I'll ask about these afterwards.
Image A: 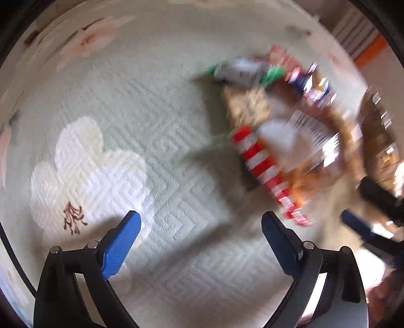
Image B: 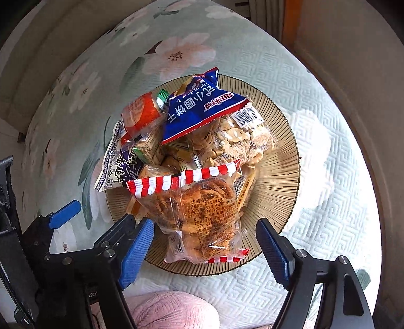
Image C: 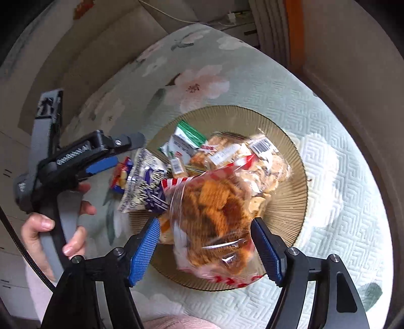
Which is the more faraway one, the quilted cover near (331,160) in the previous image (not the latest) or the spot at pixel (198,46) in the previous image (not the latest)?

The spot at pixel (198,46) in the previous image (not the latest).

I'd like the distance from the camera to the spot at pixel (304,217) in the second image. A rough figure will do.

~217 mm.

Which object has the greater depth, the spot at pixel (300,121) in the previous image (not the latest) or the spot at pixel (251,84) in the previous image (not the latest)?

The spot at pixel (251,84) in the previous image (not the latest).

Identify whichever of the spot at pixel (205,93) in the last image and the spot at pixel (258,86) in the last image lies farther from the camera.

The spot at pixel (205,93) in the last image.

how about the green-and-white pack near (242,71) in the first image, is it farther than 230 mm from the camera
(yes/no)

No.

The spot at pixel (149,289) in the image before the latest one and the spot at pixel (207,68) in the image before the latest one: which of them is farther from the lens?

The spot at pixel (207,68) in the image before the latest one.

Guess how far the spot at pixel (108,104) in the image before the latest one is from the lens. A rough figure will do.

~394 mm.

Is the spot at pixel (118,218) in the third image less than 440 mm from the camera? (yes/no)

Yes.

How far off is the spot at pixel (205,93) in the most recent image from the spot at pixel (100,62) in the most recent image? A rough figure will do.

~1006 mm.

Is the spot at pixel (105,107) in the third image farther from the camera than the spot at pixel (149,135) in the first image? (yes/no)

Yes.

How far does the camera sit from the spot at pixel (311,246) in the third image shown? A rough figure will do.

~178 mm.

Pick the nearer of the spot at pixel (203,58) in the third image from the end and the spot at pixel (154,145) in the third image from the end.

The spot at pixel (154,145) in the third image from the end.

